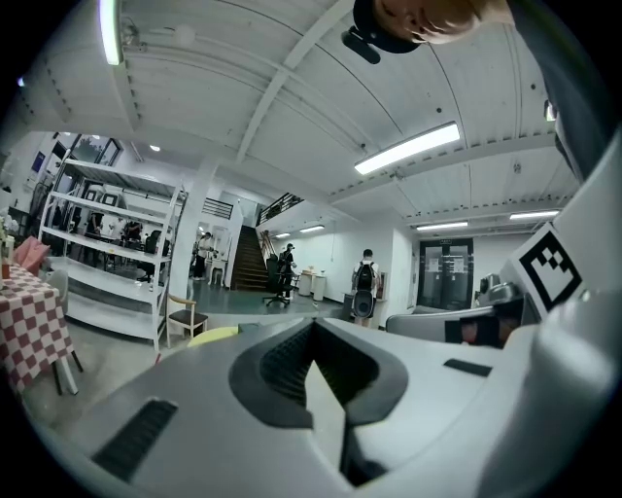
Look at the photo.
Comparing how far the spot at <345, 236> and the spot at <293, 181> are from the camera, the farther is the spot at <345, 236>.
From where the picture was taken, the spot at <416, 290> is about 434 cm away.
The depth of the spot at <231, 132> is 160 cm.
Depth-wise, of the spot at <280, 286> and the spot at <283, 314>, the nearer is the spot at <283, 314>.
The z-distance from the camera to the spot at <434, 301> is 393 cm.
